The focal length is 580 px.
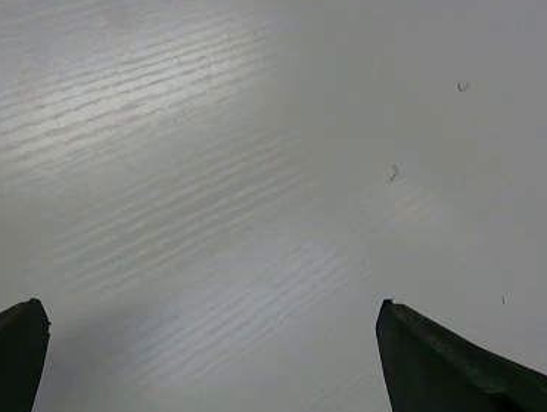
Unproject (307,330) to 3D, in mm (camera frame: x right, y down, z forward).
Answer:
(15, 55, 256)

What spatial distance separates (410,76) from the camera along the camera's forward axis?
0.29 m

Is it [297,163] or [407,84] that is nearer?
[297,163]

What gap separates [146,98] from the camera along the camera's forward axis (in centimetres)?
21.1

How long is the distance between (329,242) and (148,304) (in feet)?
0.29

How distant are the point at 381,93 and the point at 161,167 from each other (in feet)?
0.38

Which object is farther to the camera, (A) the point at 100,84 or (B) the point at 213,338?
(B) the point at 213,338

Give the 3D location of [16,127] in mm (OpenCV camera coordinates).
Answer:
(-84, -26, 185)

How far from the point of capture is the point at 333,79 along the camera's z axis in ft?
0.85

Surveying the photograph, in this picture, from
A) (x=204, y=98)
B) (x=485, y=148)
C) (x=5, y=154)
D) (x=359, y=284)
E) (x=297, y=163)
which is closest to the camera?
(x=5, y=154)

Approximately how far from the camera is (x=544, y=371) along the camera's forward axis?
14.44 inches

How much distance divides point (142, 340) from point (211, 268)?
0.04 meters

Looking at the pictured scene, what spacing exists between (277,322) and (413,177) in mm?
102

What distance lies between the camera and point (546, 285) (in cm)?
36.2

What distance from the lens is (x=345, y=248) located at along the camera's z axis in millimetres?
267

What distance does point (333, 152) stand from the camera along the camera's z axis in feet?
0.86

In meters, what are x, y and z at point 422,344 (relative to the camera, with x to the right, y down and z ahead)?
(0.030, 0.028, 0.118)

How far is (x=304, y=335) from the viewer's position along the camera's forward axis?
256mm

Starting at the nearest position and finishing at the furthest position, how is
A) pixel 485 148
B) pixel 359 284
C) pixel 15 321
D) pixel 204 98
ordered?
1. pixel 15 321
2. pixel 204 98
3. pixel 359 284
4. pixel 485 148

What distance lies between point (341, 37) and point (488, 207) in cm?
13.2

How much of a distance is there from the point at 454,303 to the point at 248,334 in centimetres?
13.1

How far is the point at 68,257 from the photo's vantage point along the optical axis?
0.20m

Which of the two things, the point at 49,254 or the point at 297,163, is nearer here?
the point at 49,254
